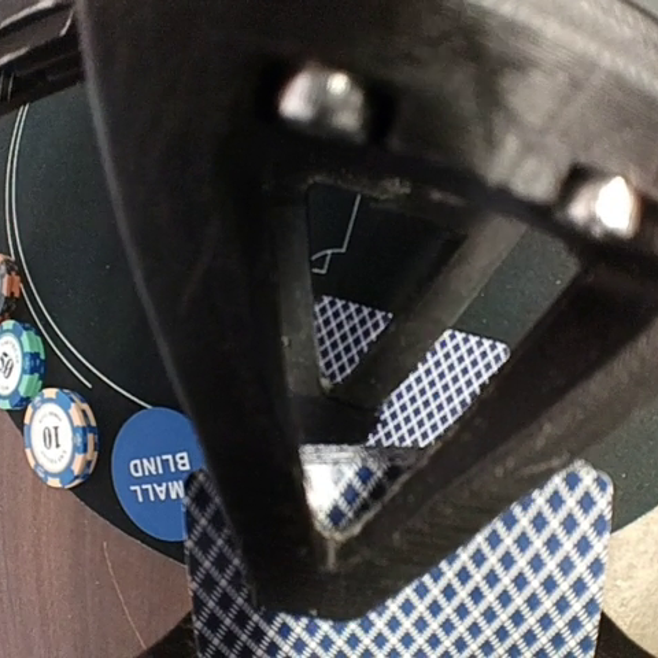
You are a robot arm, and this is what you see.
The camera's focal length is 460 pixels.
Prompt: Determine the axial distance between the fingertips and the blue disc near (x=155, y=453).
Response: 2.1 inches.

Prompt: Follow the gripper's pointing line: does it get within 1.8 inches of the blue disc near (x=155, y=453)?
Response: No.

